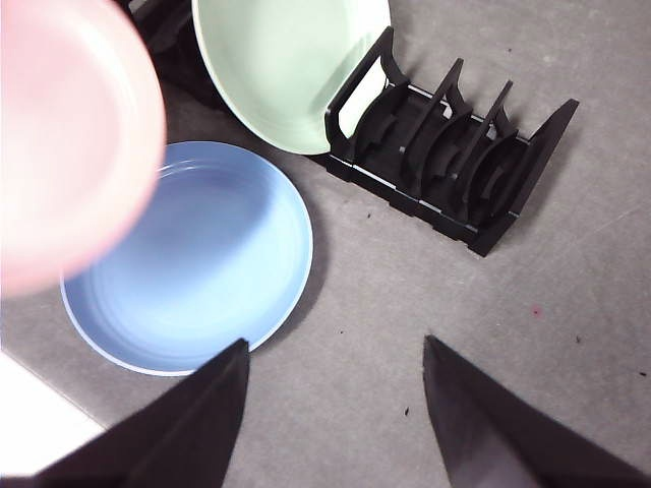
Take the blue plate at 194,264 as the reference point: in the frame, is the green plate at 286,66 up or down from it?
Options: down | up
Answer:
up
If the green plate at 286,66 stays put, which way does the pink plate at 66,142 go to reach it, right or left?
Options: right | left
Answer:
right
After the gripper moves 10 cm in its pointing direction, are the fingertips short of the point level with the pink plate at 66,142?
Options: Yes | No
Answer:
Yes
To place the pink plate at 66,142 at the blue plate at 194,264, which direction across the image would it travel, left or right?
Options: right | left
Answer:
right
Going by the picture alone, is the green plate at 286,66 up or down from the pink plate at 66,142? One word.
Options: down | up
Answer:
up
